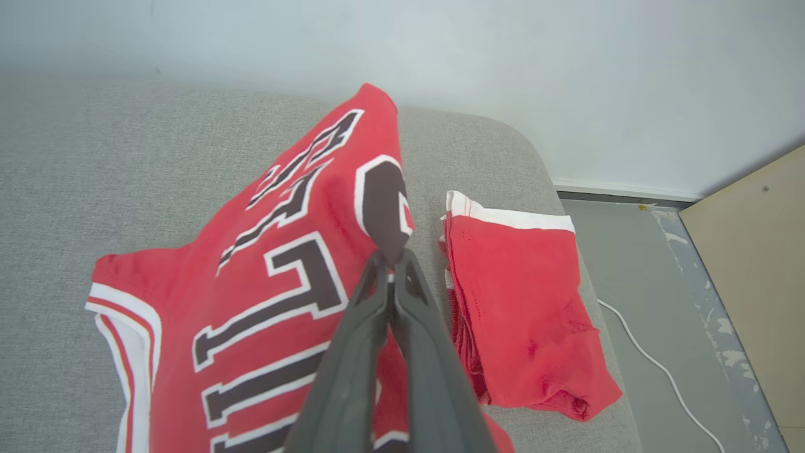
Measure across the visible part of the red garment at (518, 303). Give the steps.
Physical size ≈ 16.2 cm
Edge pixels: (491, 209), (549, 409)
Size in pixels = √((549 − 491)² + (409 − 209)²) = 208 px
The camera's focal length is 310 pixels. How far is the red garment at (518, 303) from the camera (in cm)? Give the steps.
Depth = focal length × physical size ÷ size in pixels = 310 × 16.2 ÷ 208 = 24.1 cm
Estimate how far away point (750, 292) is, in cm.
78.3
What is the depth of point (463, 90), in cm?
50.6
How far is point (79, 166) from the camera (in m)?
0.24
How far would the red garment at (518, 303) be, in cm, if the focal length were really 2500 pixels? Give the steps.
Depth = focal length × physical size ÷ size in pixels = 2500 × 16.2 ÷ 208 = 194.7 cm
